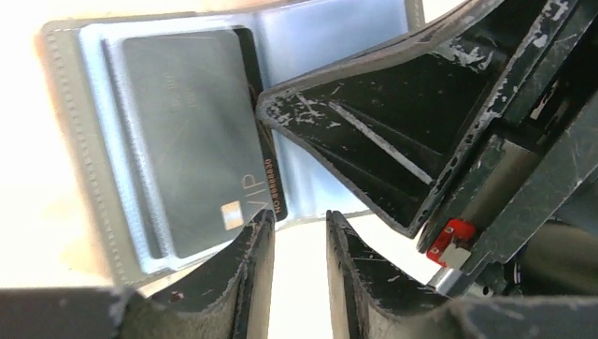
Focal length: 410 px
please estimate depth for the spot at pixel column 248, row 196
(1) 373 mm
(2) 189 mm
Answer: (2)
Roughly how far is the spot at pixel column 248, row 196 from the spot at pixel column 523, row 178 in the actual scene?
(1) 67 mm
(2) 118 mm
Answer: (2)
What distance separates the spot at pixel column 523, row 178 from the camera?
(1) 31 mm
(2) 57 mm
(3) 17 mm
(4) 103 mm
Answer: (4)
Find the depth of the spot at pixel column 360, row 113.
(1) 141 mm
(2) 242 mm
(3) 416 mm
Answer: (1)
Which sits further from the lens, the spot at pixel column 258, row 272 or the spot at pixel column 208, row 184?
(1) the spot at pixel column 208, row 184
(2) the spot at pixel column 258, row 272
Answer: (1)
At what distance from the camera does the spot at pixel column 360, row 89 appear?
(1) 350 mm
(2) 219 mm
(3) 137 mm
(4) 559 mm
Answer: (3)
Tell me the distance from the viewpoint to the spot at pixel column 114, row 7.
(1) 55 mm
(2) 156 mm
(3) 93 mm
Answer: (2)
